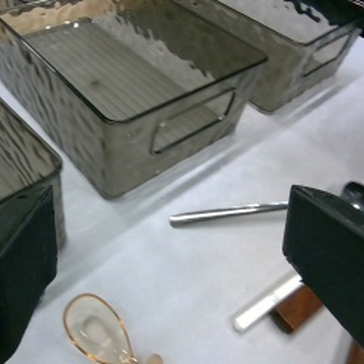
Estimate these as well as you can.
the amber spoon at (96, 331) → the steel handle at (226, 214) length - 12.2 centimetres
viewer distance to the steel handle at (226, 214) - 25.0 centimetres
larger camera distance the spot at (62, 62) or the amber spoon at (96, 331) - the spot at (62, 62)
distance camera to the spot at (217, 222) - 24.8 centimetres
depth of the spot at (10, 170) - 23.3 centimetres
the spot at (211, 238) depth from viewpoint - 23.8 centimetres
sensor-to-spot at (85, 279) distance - 19.9 centimetres
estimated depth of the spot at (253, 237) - 24.6 centimetres
